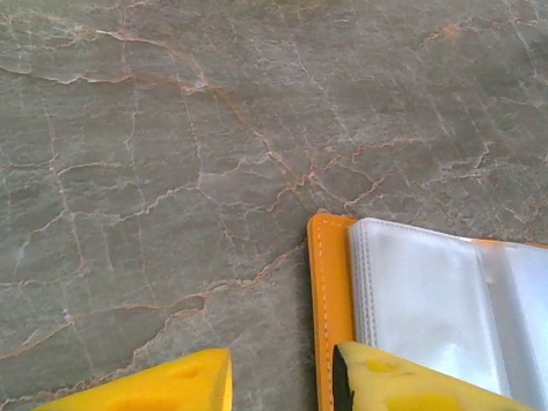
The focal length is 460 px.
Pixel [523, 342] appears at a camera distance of 16 cm.
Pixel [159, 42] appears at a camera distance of 17 cm.
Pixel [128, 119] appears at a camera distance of 15 cm.
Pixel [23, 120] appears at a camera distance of 14 cm.
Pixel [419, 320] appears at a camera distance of 15 cm.
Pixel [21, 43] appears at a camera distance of 15 cm.
